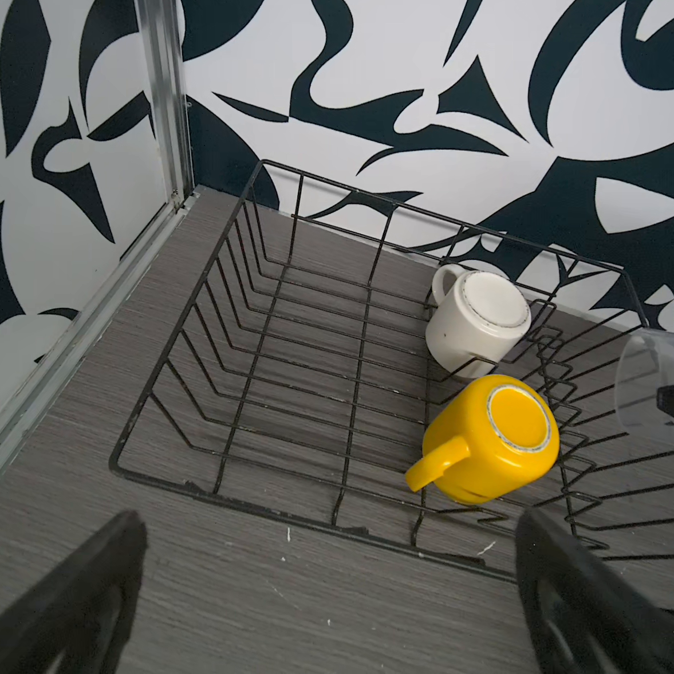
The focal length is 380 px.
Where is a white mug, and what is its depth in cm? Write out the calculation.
Position in the image: (481, 319)
Opposite edges: (433, 315), (522, 335)
Span in the image = sqrt((522 - 433)^2 + (335 - 315)^2) = 91 px
Actual span ≈ 8.8 cm
Depth = focal length * actual span / span in the image = 380 * 8.8 / 91 = 36.7 cm
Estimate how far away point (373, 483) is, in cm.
36.3
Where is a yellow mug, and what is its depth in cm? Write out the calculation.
Position in the image: (492, 438)
Opposite edges: (444, 492), (539, 396)
Span in the image = sqrt((539 - 444)^2 + (492 - 396)^2) = 135 px
Actual span ≈ 10.8 cm
Depth = focal length * actual span / span in the image = 380 * 10.8 / 135 = 30.4 cm
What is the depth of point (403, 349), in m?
0.45
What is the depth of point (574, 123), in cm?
43.6
